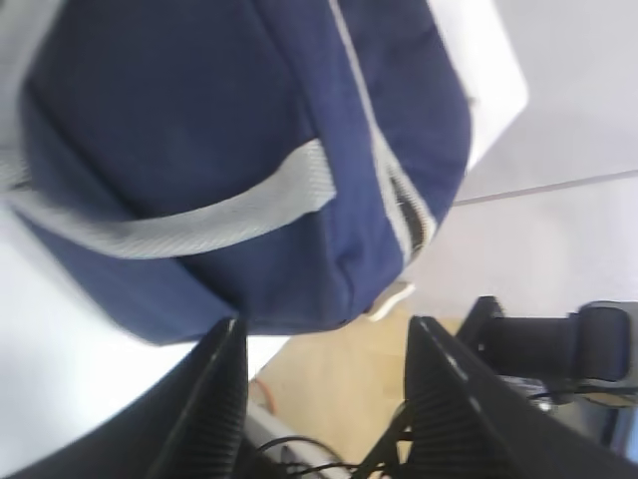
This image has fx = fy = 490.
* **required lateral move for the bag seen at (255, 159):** left
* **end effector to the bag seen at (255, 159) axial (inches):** 2.7
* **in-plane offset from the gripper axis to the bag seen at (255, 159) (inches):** left by 1.0 / up by 1.2
